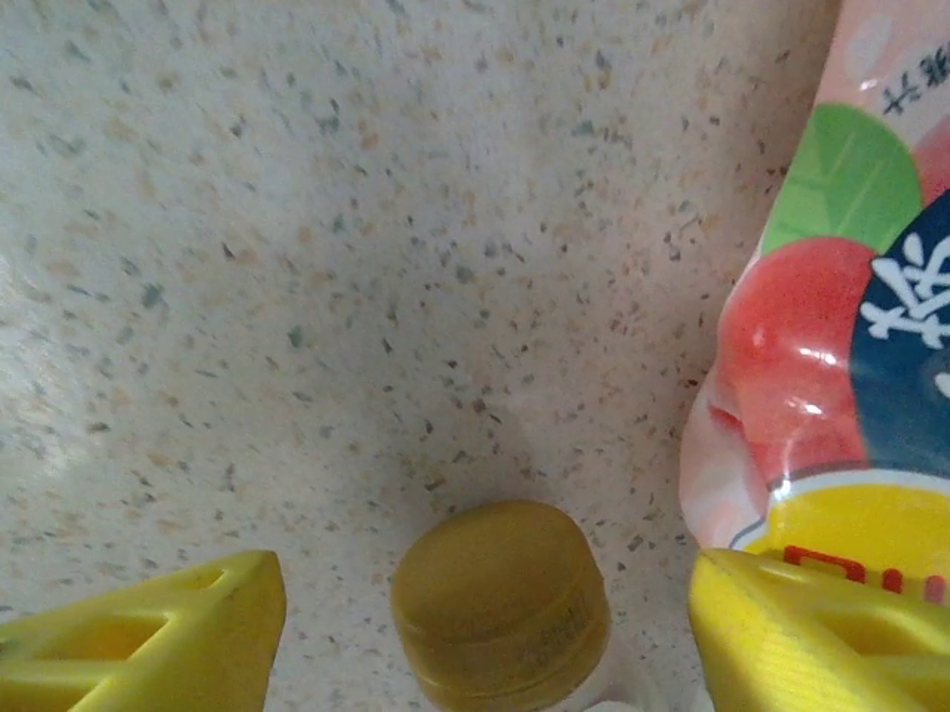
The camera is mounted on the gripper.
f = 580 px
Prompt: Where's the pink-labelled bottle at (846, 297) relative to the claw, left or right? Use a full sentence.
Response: In the photo, the pink-labelled bottle at (846, 297) is found to the right of the gripper.

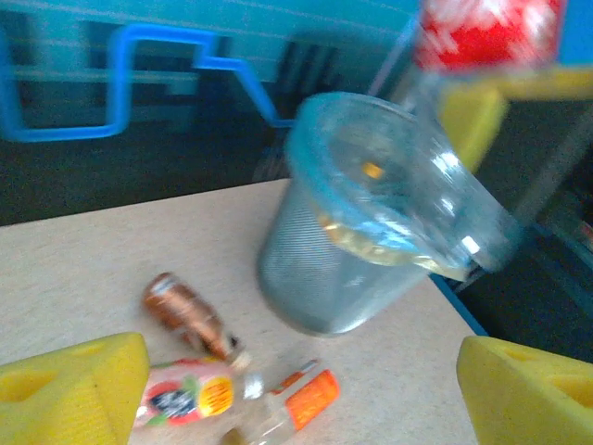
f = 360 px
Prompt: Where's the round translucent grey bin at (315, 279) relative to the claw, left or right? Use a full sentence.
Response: In the photo, the round translucent grey bin at (315, 279) is found to the right of the gripper.

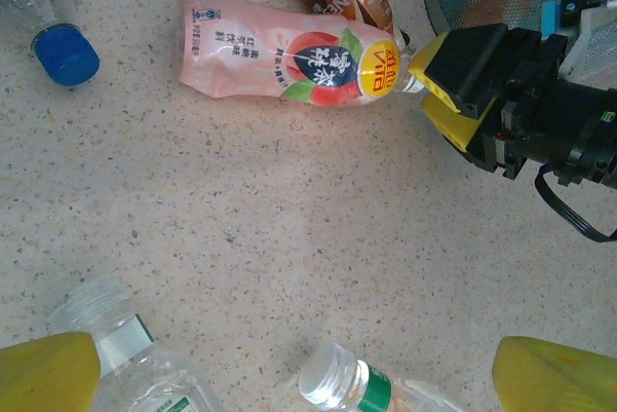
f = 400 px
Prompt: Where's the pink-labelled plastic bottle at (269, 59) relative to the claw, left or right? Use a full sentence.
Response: In the photo, the pink-labelled plastic bottle at (269, 59) is found to the left of the gripper.

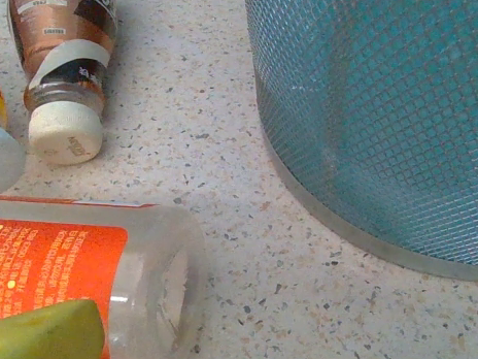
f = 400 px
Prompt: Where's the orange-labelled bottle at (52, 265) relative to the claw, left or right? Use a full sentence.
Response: In the photo, the orange-labelled bottle at (52, 265) is found to the left of the gripper.

